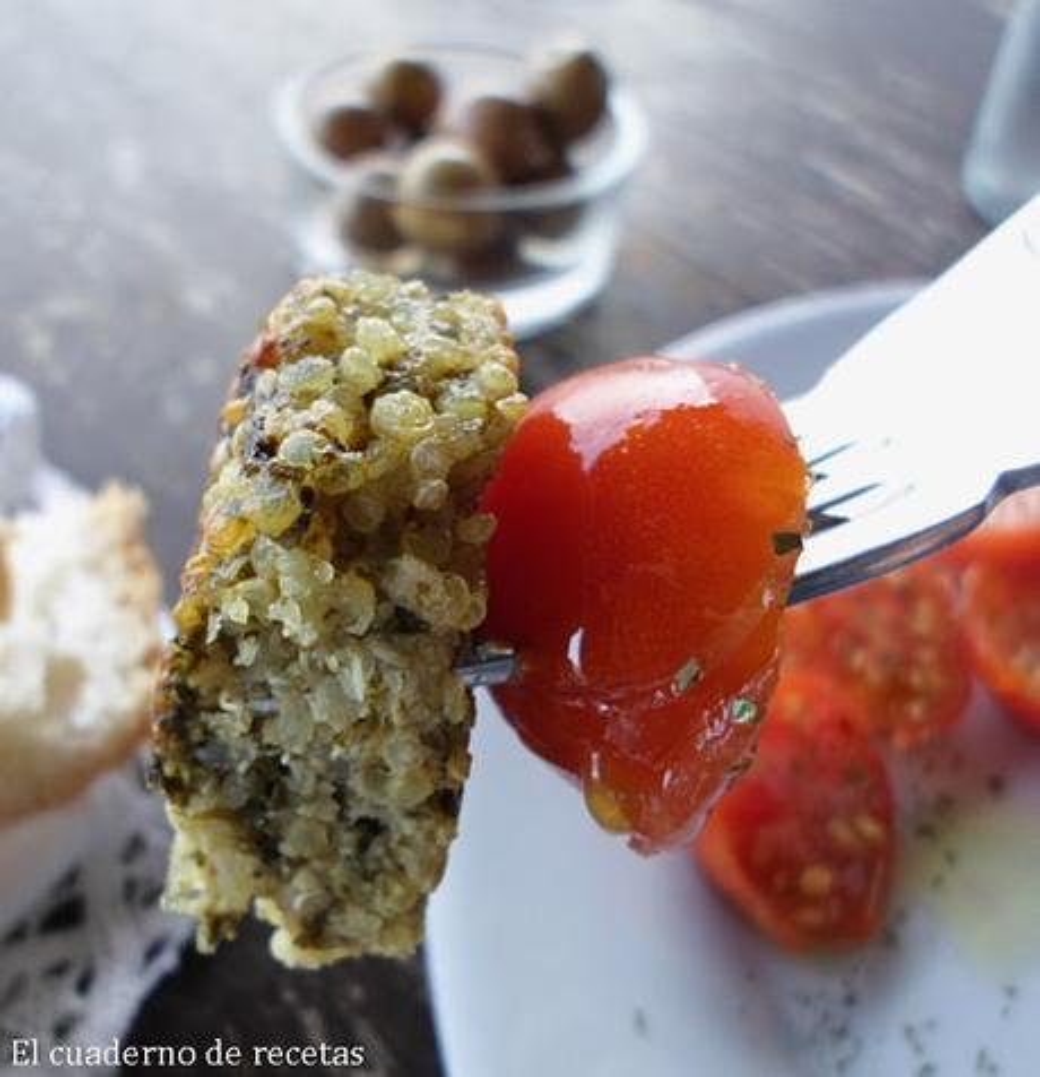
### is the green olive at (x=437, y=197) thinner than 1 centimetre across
no

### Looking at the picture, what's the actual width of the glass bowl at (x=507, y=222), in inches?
2.8

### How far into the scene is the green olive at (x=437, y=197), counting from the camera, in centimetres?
44.3

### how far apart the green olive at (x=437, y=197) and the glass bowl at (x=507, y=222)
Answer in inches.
0.6

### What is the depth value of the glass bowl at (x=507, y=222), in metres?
0.450

